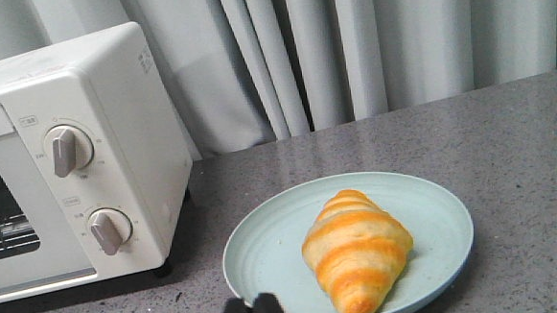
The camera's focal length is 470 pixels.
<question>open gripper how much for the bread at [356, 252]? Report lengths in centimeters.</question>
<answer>7.8 centimeters</answer>
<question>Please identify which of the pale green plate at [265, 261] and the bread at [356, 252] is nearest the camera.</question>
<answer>The bread</answer>
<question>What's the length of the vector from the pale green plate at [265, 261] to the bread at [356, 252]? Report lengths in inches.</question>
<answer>4.2 inches</answer>
